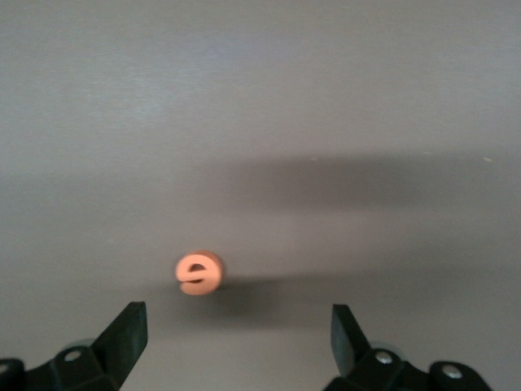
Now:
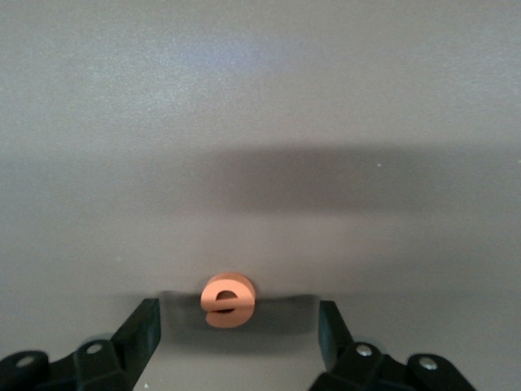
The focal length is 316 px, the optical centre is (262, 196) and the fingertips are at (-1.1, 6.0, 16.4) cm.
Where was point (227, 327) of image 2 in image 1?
[198, 294]
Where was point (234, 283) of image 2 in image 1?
[204, 258]
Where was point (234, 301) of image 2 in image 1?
[203, 273]
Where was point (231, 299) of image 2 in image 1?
[201, 271]
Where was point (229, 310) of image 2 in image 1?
[200, 280]
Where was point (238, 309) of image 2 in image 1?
[207, 280]
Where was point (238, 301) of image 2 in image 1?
[207, 273]
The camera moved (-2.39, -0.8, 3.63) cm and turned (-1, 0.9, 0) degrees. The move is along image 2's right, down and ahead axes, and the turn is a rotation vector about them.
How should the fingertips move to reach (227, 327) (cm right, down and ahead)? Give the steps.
Same point in image 1: (198, 294)
Lens distortion: small
Corrected for the turn = (198, 294) rotated by (1, -0.9, 0) degrees = (193, 288)
Disparity in y = 288 - 327 = -39 px
Pixels from centre = 288 - 196 = 92 px
Depth = (focal length * move down - pixels from centre * move ahead) / disparity = (316 * (-0.8) - 92 * 3.63) / (-39) = (-252.8 - 333.96) / (-39) = -586.76 / (-39) = 15.0 cm
Right of the camera = (x - centre x) * depth / focal length = (227 - 262) * 15.0 / 316 = -1.7 cm
Down from the camera = (y - centre y) * depth / focal length = (327 - 196) * 15.0 / 316 = 6.2 cm
Offset = (right, down, depth) - fingertips = (-1.7, 6.2, 15.0) - (-1.1, 6.0, 16.4) = (-0.6, 0.2, -1.4) cm
If I closed now, would that point be between the fingertips? yes
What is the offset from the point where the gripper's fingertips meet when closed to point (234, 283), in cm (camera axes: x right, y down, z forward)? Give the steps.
Same point in image 1: (204, 258)
Lens distortion: small
Corrected for the turn = (204, 258) rotated by (1, -0.9, 0) degrees = (199, 252)
Disparity in x = 199 - 234 = -35 px
Pixels from centre = 199 - 262 = -63 px
Depth = (focal length * move right - pixels from centre * move ahead) / disparity = (316 * (-2.39) - (-63) * 3.63) / (-35) = (-755.24 - (-228.69)) / (-35) = -526.55 / (-35) = 15.0 cm
Right of the camera = (x - centre x) * depth / focal length = (234 - 262) * 15.0 / 316 = -1.3 cm
Down from the camera = (y - centre y) * depth / focal length = (283 - 196) * 15.0 / 316 = 4.1 cm
Offset = (right, down, depth) - fingertips = (-1.3, 4.1, 15.0) - (-1.1, 6.0, 16.4) = (-0.2, -1.9, -1.4) cm
If I closed now, would that point be between the fingertips? no
